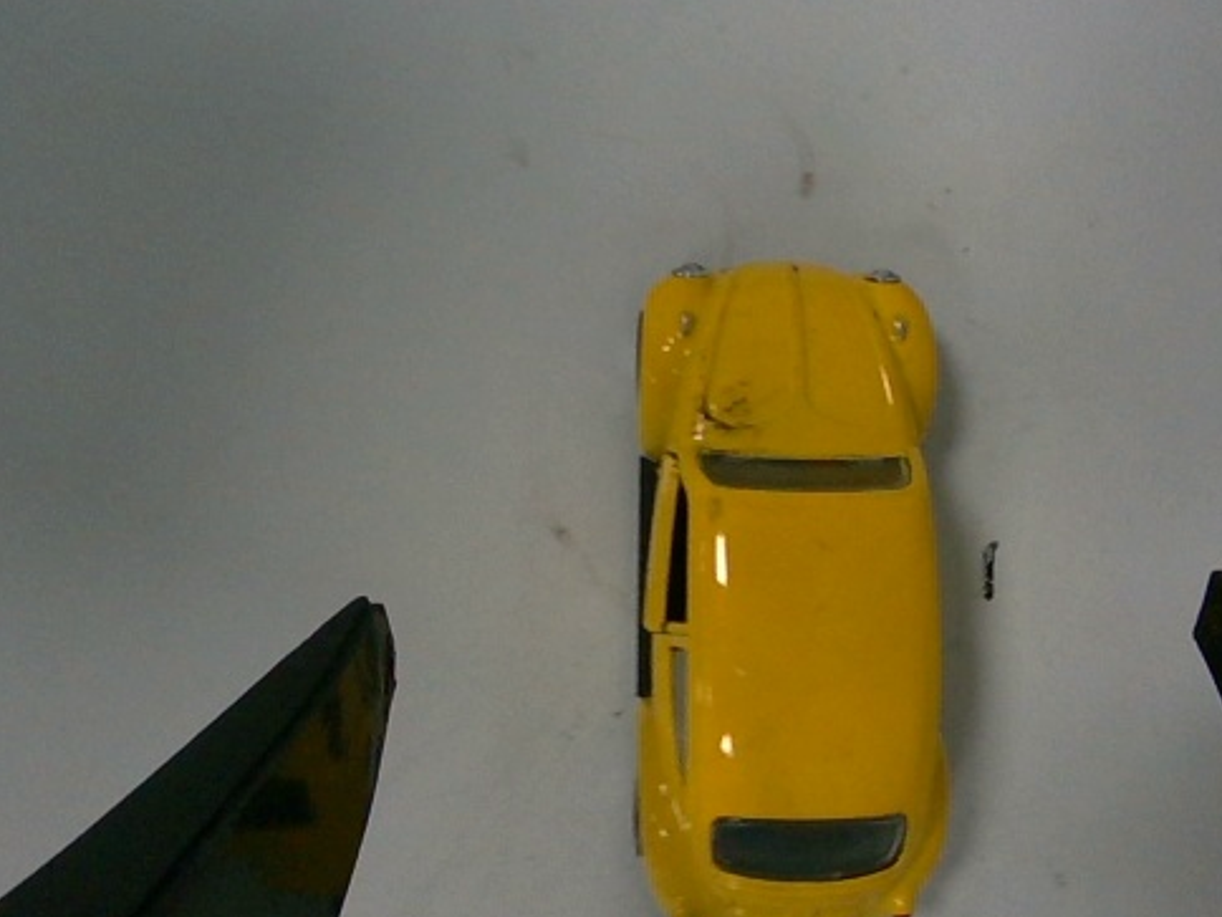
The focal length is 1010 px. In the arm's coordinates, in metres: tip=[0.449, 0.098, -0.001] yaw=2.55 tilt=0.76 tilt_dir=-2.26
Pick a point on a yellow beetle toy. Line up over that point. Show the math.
Yellow beetle toy: pixel (796, 622)
Spot straight below the gripper: (703, 609)
Error right in the image: about 0.012 m
Error up in the image: about -0.002 m
Image right, in the arm's axes = (cos(yaw), sin(yaw)) = (cos(2.55), sin(2.55)) = (-0.830, 0.558)
Image up, in the arm's axes = (-sin(yaw), cos(yaw)) = (-0.558, -0.830)
Move = error right * image right + error up * image up = 0.012 * (-0.830, 0.558) + (-0.002) * (-0.558, -0.830) = (-0.009, 0.008) m
Target = tip + move = (0.449, 0.098) + (-0.009, 0.008) = (0.440, 0.106) m
Length of the move = sqrt((-0.009)^2 + 0.008^2) = 0.012 m
Lined up to begin with (within 0.02 m)? 0.012 < 0.02, so yes
